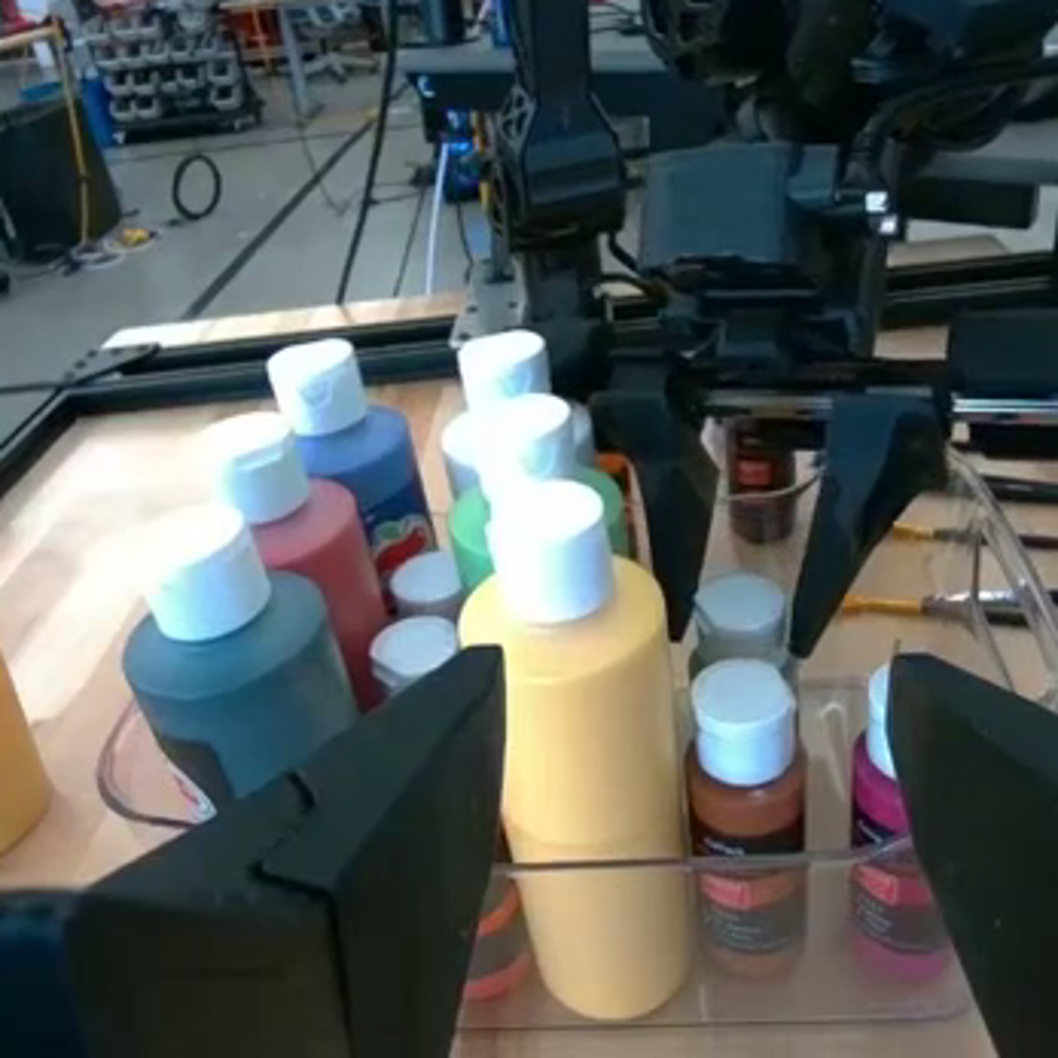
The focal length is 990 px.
From the point of view of a person staring straight into this camera, is the white cap at (739, 693) toward their left or right? -> Left
Turning the image 90 degrees counterclockwise, in which half would the white cap at (739, 693) land, bottom or top? -> Top
Sliding the yellow bottle at (562, 611) toward the blue bottle at (352, 434)? Push it right or left, as the camera sees it? -> Left
If the blue bottle at (352, 434) were nudged slightly rightward in the image, would it get farther sideways from the yellow bottle at (562, 611)? -> No
